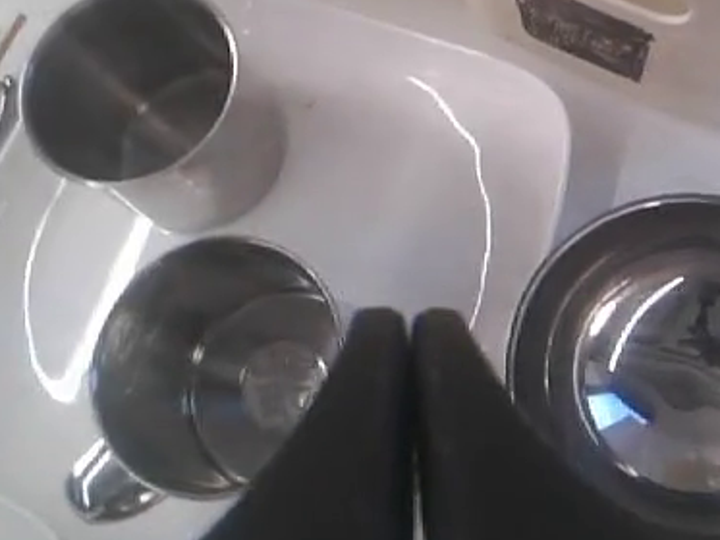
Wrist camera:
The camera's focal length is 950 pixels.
Prompt: Give me the depth of the mug.
Response: Roughly 14.5 inches.

Prompt: Estimate how much forward motion is left before the fingertips come level with the steel bowl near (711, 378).
Response: Roughly 7.0 inches.

